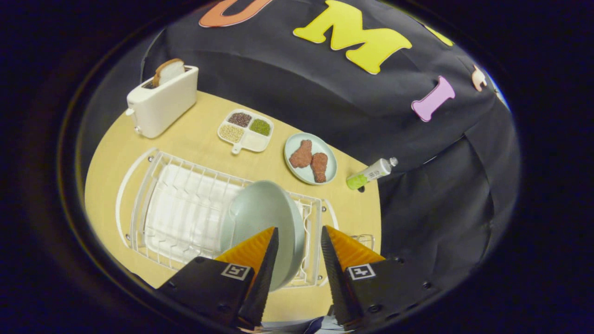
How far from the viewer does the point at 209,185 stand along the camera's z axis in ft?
0.96

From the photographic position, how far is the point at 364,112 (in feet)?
1.75

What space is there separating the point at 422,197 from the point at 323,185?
67.1 cm

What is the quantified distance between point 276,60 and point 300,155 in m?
0.40

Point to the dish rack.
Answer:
(153, 204)

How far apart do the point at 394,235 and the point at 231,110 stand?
1.12m

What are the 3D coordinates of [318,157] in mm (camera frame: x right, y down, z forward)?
(59, -52, 506)

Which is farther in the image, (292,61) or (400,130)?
(400,130)

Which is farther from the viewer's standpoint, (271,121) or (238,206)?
(271,121)

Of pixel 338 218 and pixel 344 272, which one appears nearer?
pixel 344 272

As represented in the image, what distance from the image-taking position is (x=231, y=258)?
8.0 cm

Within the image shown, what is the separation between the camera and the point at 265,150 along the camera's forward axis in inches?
17.43

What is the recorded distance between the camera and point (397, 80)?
366mm

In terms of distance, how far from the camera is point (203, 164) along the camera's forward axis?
1.011 feet

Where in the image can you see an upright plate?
[259, 217]

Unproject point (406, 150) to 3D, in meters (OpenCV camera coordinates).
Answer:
(0.586, -0.126, 0.672)

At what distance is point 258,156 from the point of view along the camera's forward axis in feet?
1.37

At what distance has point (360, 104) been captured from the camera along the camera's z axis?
0.50 meters

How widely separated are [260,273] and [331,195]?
44.6 centimetres
